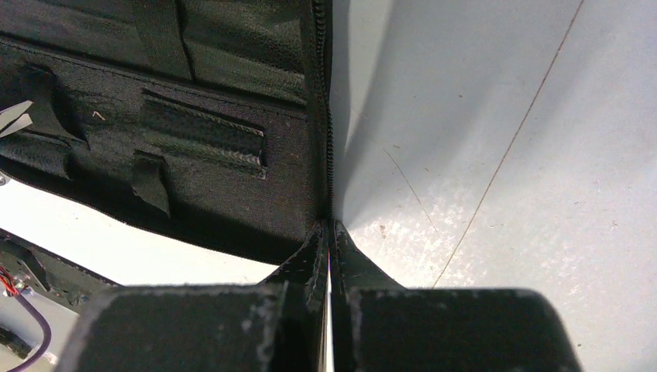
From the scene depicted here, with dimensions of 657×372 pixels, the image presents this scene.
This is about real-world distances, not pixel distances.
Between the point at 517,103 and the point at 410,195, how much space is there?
0.157ft

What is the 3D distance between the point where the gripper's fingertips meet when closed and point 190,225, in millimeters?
80

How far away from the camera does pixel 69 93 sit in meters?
0.149

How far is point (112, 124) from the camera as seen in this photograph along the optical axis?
152mm

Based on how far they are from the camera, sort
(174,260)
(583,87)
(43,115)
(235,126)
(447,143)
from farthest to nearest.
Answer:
(174,260) > (43,115) > (235,126) > (447,143) > (583,87)

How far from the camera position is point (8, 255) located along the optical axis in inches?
12.99

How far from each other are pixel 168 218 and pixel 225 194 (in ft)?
0.153

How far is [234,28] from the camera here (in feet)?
0.345

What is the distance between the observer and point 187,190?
0.532ft

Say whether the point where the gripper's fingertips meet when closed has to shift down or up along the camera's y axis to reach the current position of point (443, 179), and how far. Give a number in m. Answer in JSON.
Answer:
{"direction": "up", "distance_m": 0.020}

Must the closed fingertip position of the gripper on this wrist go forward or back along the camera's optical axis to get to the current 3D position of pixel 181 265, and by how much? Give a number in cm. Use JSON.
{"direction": "forward", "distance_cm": 7.8}

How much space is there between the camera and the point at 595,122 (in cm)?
9.0

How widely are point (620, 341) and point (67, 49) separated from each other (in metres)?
0.254

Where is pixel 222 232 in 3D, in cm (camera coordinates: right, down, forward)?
(-5.6, 2.4, 17.3)

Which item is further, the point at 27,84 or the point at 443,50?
the point at 27,84

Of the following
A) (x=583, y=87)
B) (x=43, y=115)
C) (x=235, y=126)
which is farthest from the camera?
(x=43, y=115)

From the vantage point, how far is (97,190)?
18.7 centimetres

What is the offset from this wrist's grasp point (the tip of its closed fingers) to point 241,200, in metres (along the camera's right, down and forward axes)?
(-0.041, -0.011, 0.005)

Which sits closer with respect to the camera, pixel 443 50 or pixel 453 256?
pixel 443 50

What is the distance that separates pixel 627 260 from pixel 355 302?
0.121 meters

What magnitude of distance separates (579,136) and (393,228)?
0.233 feet

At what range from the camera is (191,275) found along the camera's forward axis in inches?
9.07

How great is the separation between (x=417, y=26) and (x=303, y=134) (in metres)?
0.052

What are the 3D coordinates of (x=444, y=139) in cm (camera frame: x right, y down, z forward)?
(3.7, -1.5, 10.8)

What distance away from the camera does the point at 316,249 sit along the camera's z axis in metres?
0.105

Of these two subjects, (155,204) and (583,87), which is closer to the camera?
(583,87)

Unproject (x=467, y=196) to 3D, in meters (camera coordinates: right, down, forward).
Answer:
(0.048, 0.003, 0.117)
